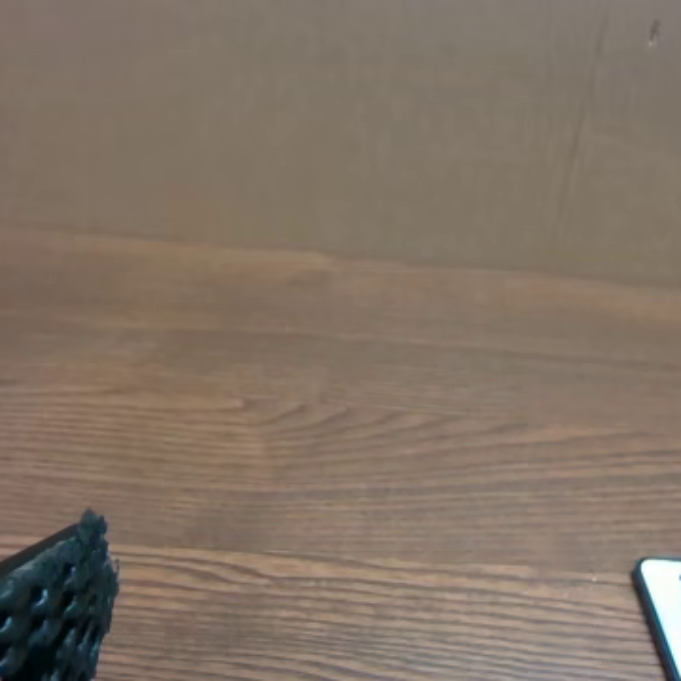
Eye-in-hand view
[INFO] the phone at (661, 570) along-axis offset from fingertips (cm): 15.3
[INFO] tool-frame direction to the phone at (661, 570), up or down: down
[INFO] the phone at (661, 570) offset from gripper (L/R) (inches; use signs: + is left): -5.0
